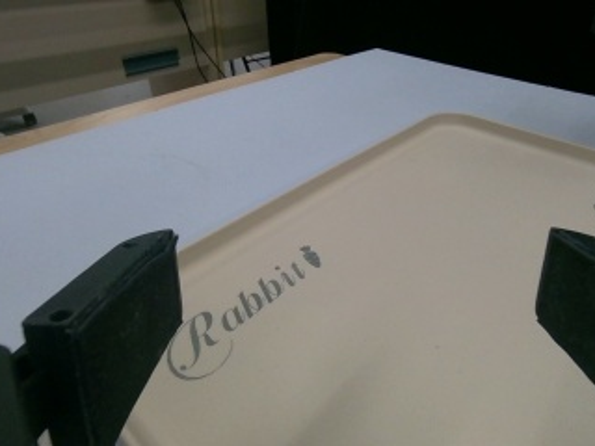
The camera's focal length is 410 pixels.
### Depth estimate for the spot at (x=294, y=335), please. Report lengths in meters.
0.191 m

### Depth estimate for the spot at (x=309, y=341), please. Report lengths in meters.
0.188 m

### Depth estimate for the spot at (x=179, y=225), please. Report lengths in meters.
0.267 m

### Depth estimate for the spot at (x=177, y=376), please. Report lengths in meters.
0.174 m

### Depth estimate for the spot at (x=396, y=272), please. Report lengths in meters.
0.225 m

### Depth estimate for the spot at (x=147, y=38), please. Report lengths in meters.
1.356 m

